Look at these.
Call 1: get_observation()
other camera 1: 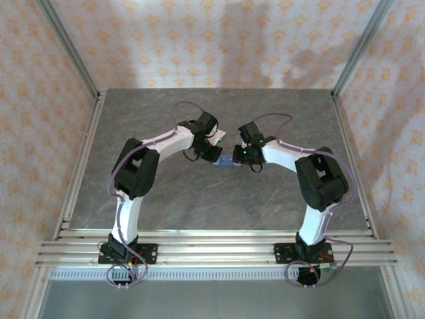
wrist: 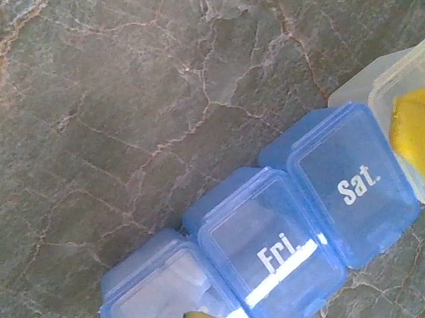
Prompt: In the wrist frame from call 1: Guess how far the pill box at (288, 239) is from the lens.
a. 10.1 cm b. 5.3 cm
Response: a

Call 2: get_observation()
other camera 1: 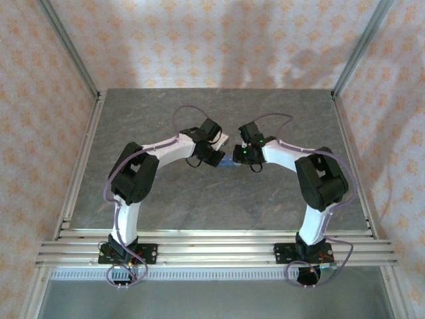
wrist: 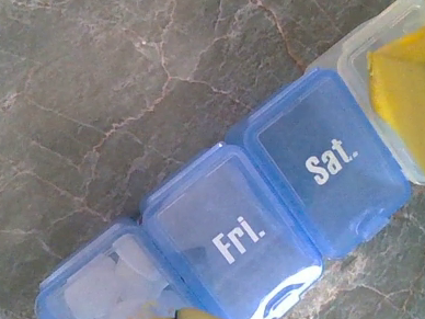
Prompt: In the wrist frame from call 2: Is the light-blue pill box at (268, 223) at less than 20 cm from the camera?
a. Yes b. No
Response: a

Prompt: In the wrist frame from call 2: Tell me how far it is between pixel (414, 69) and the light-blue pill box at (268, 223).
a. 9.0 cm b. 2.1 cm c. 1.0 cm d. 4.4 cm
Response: d

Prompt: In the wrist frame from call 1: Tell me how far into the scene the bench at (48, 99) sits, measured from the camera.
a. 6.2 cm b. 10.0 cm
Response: b

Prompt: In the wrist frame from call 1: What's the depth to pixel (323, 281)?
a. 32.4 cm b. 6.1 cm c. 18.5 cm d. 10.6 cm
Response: d

